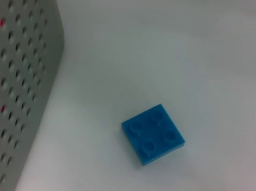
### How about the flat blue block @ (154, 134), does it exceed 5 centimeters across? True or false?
False.

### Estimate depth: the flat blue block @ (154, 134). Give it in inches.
8.6 inches.

